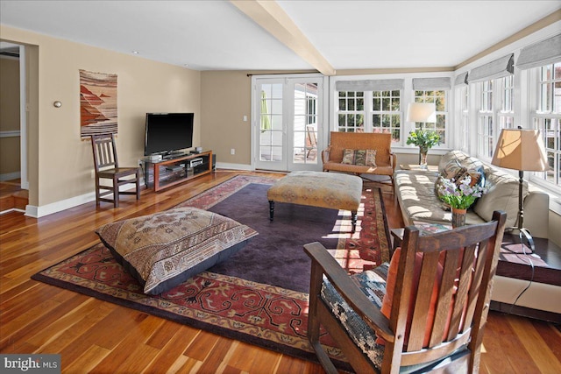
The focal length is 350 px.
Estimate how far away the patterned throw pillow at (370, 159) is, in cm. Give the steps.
Endpoints: (371, 149), (371, 166)
Real size ≈ 30.8 cm
Apparent size = 166 − 149 = 17 px
Distance = focal length × real size ÷ apparent size = 350 × 30.8 ÷ 17 = 634.1 cm
